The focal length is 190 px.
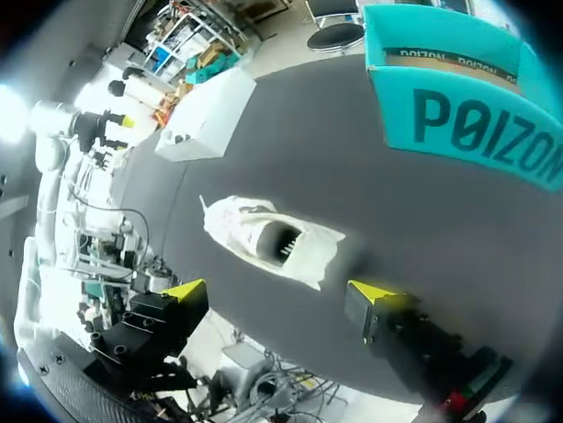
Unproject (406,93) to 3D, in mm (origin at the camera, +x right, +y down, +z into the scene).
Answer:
(142, -134, 155)

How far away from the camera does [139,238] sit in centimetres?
261.2

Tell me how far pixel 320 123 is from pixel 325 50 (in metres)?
0.83

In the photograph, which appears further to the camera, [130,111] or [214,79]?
[130,111]

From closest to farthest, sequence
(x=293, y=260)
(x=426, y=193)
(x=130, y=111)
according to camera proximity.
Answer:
(x=293, y=260), (x=426, y=193), (x=130, y=111)

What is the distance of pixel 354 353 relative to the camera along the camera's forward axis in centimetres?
21.6

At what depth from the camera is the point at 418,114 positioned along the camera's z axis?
175 millimetres

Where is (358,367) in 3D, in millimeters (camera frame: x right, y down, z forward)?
(117, 234, 205)

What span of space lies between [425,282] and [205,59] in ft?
11.85

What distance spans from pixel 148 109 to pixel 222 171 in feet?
16.10

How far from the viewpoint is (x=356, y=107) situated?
0.32 metres

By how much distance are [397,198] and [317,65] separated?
0.42m

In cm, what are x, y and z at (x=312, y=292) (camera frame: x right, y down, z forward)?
(4.9, 12.7, 28.2)

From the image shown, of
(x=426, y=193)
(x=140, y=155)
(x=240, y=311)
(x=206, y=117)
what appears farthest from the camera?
(x=140, y=155)

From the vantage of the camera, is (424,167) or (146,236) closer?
(424,167)

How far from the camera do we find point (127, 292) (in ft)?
7.82

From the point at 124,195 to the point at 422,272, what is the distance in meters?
1.92

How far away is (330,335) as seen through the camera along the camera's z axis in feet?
0.81

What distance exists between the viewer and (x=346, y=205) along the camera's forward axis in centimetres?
29.1

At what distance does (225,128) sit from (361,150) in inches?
14.49

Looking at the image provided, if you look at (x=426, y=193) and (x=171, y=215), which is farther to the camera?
(x=171, y=215)

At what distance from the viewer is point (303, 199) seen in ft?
1.10

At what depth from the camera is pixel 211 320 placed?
1.38m
